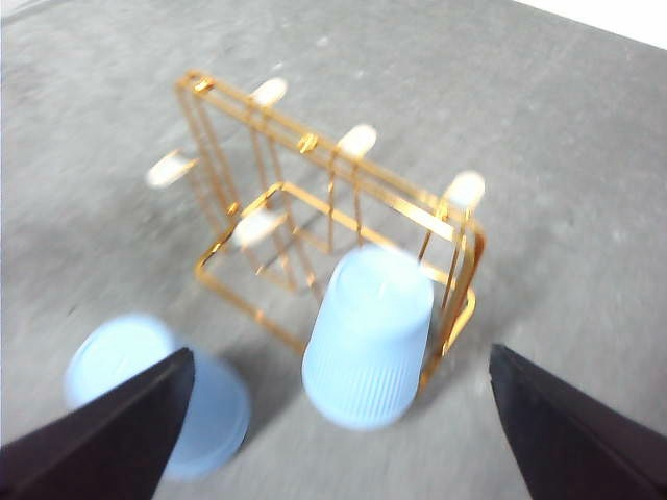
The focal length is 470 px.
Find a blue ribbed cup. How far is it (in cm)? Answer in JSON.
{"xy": [365, 351], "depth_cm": 24.7}
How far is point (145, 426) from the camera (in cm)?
9.7
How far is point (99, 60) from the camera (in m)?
0.608
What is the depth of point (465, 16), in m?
0.603
